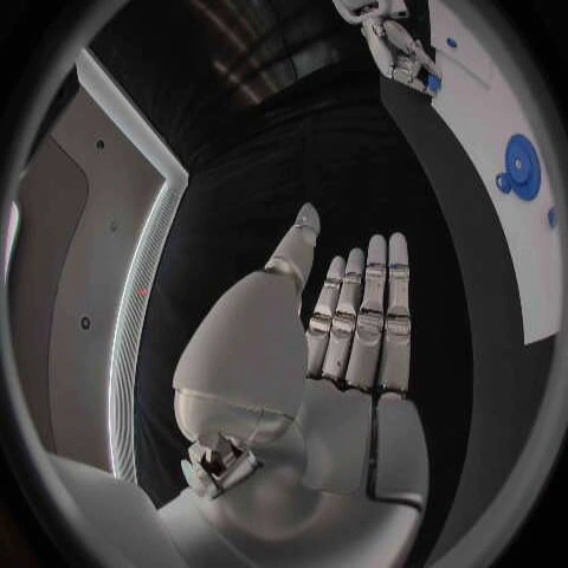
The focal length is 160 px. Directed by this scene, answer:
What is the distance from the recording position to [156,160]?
113.8cm

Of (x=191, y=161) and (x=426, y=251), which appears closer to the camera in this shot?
(x=426, y=251)

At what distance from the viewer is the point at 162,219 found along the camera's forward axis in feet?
4.103

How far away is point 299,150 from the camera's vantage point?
0.881 metres

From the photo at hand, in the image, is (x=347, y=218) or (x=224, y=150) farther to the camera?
(x=224, y=150)

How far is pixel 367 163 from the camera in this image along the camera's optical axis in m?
0.653

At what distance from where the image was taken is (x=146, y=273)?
107.1 centimetres

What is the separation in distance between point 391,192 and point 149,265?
1754mm

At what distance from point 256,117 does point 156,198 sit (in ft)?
3.700

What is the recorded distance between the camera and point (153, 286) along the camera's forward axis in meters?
1.096

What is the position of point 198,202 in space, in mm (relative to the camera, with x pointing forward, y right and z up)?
(1215, -777, 580)

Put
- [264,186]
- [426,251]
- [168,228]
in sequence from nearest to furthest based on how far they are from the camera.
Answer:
[426,251], [264,186], [168,228]

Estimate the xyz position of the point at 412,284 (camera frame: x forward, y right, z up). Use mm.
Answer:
(441, 417, 3)

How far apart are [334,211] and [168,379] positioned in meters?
1.121

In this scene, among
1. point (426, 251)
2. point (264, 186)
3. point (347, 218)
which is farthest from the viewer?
point (264, 186)

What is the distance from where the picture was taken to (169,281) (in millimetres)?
1005

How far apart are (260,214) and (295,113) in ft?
2.711

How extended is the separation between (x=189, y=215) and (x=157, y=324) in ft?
2.510

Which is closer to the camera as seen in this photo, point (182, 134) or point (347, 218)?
point (347, 218)

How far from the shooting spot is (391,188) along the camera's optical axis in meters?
0.569

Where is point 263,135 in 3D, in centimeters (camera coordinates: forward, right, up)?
(115.0, -20.4, 103.5)

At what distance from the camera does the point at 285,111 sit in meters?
0.994

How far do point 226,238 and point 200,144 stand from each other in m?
1.141
